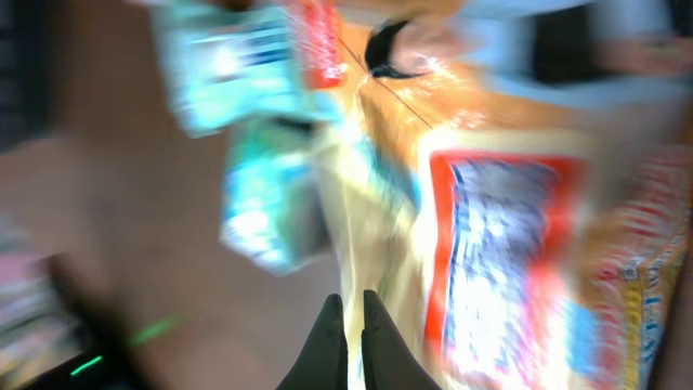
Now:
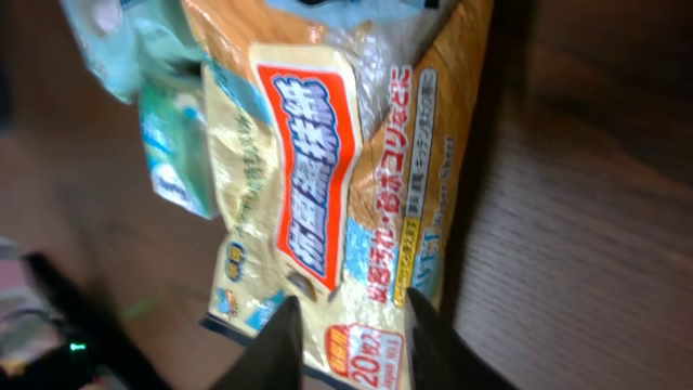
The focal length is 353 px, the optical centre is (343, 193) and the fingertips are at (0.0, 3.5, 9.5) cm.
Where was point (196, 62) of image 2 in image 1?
[305, 121]
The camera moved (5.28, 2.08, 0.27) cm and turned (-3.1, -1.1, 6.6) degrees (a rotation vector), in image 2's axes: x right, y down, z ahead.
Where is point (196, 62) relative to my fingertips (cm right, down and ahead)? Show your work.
In image 1: (305, 121)
Lens distortion: small
With the camera's turn undone = (305, 121) rotated by (3.1, 1.1, -6.6) degrees = (302, 106)
Disparity in x = 302 − 196 = 106 px
Pixels from centre = 302 − 343 = -41 px
Depth = (focal length × move right − pixels from centre × move ahead) / disparity = (353 × 5.28 − (-41) × 0.27) / 106 = (1863.84 − (-11.07)) / 106 = 1874.91 / 106 = 17.7 cm
Right of the camera = (x − centre x) × depth / focal length = (196 − 343) × 17.7 / 353 = -7.4 cm
Down from the camera = (y − centre y) × depth / focal length = (62 − 193) × 17.7 / 353 = -6.6 cm
From the fingertips = (right, down, depth) − fingertips = (-7.4, -6.6, 17.7) − (0.0, 3.5, 9.5) = (-7.4, -10.1, 8.2) cm
Is that point where the fingertips would close? no
